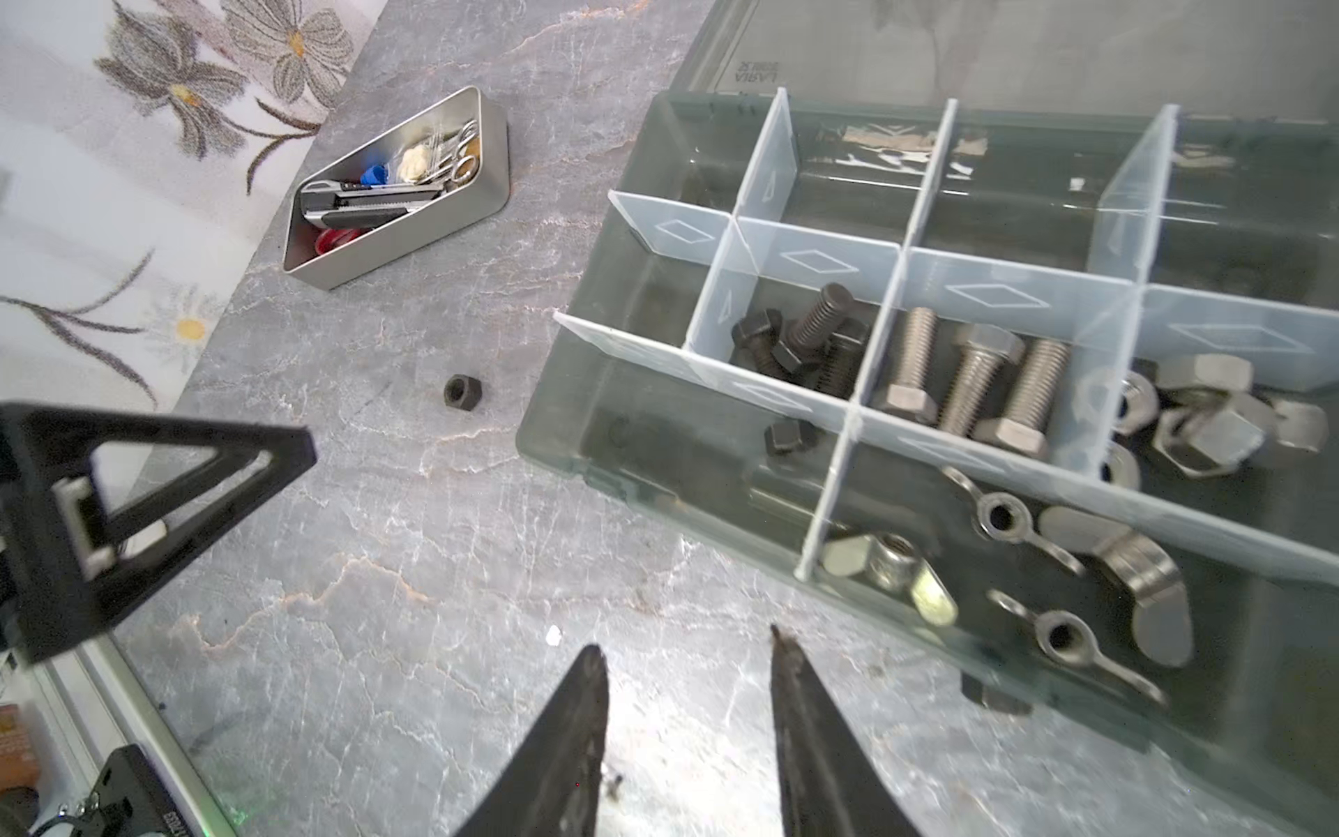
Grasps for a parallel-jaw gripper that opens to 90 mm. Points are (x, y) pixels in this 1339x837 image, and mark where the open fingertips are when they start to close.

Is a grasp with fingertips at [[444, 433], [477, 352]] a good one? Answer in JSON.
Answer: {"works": true}

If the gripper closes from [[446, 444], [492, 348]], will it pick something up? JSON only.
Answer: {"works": true}

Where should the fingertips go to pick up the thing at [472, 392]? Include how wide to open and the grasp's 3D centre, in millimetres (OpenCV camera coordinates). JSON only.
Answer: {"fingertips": [[454, 426], [478, 363]], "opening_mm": 42, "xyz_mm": [-146, -5, 314]}

